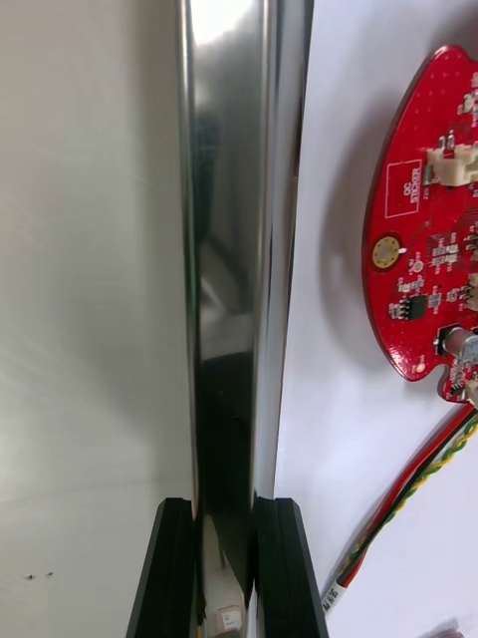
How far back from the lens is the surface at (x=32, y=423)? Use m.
0.107 m

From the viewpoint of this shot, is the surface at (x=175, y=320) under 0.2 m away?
yep

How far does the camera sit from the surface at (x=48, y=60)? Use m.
0.076 m

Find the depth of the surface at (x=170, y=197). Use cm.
9.0 cm

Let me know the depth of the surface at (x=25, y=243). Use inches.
3.5 in

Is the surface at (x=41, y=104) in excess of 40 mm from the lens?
yep

